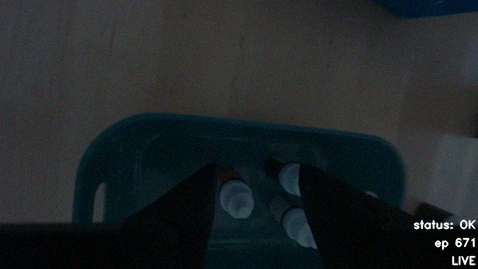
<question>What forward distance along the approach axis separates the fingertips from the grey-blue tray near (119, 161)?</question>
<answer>Roughly 2.2 centimeters.</answer>
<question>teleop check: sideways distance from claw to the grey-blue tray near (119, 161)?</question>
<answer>7.5 centimeters left.</answer>
